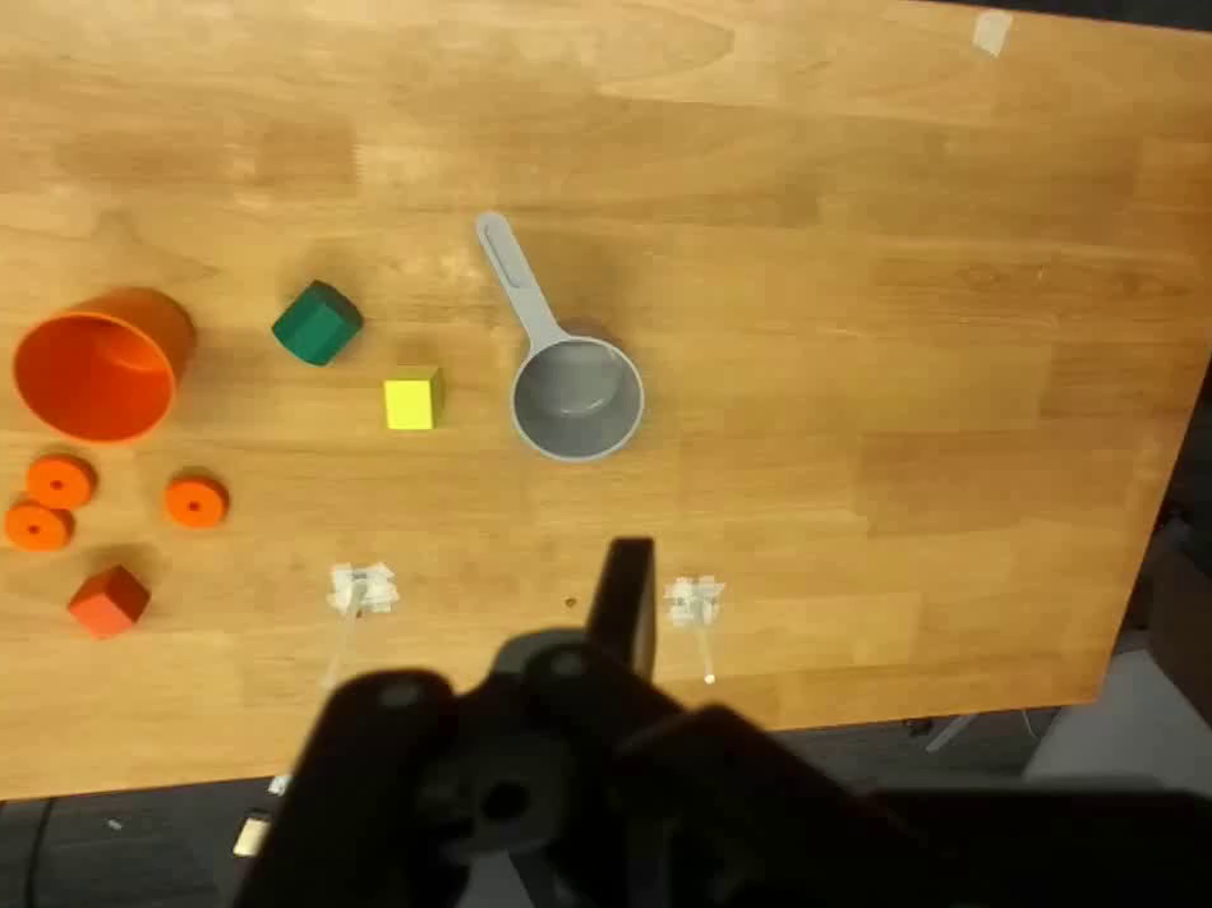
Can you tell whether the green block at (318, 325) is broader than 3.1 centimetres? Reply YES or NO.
YES
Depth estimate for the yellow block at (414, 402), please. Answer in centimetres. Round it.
61 centimetres
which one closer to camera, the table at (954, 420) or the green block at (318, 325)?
The green block
